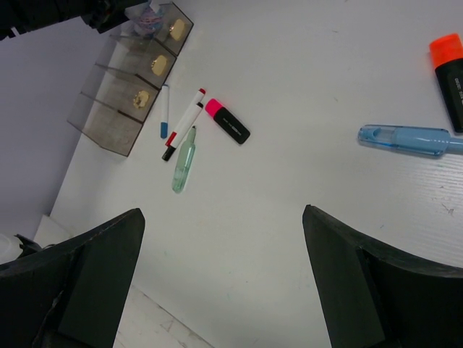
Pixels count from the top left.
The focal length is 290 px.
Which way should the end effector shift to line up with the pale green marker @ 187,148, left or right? left
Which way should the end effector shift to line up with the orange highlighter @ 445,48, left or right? right
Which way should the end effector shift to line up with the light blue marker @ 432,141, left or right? right
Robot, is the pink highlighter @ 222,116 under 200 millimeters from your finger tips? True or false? False
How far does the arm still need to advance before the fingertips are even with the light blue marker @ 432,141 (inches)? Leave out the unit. 4.7
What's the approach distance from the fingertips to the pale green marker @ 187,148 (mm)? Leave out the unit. 266
